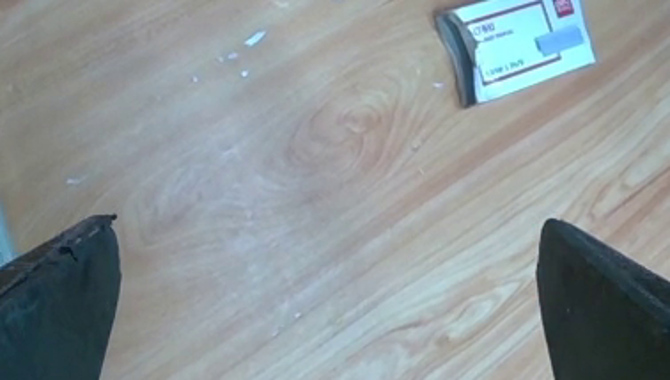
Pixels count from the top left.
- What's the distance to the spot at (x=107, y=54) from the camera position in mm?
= 251
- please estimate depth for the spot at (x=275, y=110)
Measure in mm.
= 276
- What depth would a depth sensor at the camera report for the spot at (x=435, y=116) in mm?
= 306
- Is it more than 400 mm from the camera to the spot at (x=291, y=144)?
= no
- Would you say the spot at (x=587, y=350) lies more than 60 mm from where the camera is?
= yes
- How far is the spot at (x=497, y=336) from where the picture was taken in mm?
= 315
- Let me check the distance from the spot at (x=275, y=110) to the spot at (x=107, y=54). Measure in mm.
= 62
